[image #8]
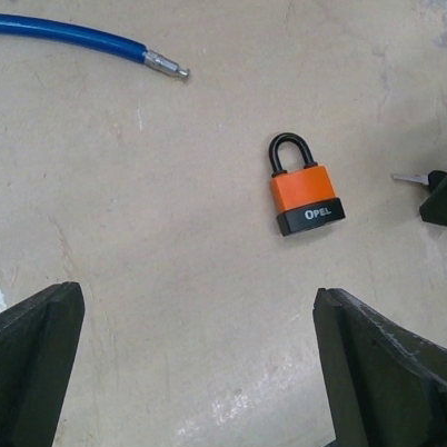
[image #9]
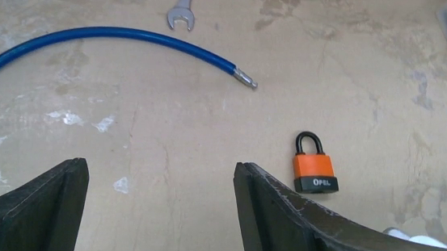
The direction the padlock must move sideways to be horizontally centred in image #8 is left.
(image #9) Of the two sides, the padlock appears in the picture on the right.
